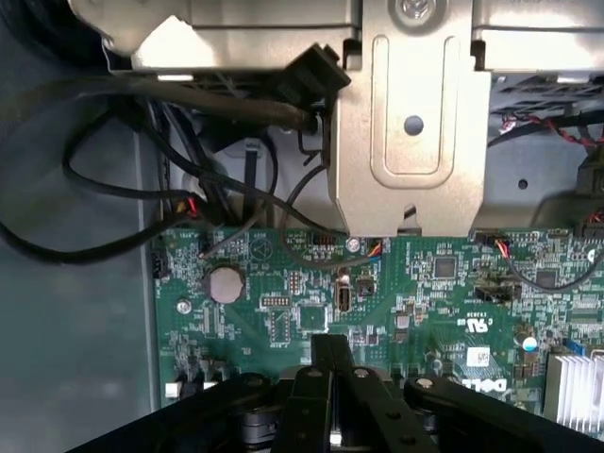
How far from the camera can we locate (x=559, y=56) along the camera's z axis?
120mm

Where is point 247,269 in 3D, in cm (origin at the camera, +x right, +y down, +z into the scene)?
(-3.0, 2.2, 20.9)

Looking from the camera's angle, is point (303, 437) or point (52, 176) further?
point (52, 176)

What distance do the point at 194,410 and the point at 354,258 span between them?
13.6 centimetres

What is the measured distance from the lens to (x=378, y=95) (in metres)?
0.117

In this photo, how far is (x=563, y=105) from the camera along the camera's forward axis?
174 millimetres

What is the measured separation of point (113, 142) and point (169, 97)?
7.8 cm

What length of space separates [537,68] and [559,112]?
8.8 centimetres

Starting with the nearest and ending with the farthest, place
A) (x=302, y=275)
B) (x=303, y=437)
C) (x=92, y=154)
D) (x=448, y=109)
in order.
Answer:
(x=303, y=437) → (x=448, y=109) → (x=92, y=154) → (x=302, y=275)

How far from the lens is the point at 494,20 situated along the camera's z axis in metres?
0.117

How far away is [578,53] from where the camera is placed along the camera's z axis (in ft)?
0.393

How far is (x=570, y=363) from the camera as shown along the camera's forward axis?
0.207 m

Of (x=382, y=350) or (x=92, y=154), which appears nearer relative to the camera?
(x=92, y=154)

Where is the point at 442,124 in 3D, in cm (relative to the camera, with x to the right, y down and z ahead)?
(4.5, -3.4, 11.8)

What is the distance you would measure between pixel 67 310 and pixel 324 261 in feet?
0.405

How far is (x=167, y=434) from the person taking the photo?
0.076 metres

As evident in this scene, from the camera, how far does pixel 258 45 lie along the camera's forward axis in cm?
11.8

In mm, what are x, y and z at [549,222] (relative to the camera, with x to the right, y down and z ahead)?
(147, -5, 218)

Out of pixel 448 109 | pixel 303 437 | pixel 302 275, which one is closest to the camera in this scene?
pixel 303 437

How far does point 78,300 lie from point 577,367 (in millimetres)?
254

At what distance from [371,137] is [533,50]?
0.199 feet

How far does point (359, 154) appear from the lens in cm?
11.8

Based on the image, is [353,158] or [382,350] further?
[382,350]
